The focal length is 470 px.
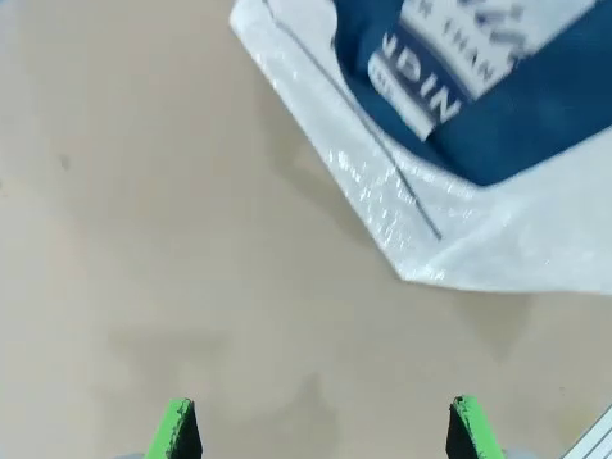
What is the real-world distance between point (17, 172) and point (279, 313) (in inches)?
8.80

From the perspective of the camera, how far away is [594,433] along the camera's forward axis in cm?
31.1

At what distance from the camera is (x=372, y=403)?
0.978 ft

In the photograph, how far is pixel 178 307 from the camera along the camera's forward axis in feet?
0.975

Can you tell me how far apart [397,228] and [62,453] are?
281 mm

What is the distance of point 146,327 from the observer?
292 millimetres

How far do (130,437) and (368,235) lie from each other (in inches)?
8.51

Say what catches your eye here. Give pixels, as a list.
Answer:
- bag (539,131)

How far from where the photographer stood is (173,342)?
29.3cm

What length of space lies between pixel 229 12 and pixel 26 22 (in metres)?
0.181

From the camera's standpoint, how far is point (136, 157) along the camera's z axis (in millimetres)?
312

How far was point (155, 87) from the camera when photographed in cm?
32.3

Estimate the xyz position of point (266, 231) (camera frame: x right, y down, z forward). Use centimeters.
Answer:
(-2.7, 0.1, 31.1)

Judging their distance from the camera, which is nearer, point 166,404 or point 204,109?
point 166,404

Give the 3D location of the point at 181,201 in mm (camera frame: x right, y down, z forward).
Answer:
(-85, -19, 310)

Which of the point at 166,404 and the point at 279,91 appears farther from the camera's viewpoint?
the point at 279,91

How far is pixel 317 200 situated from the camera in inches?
12.53
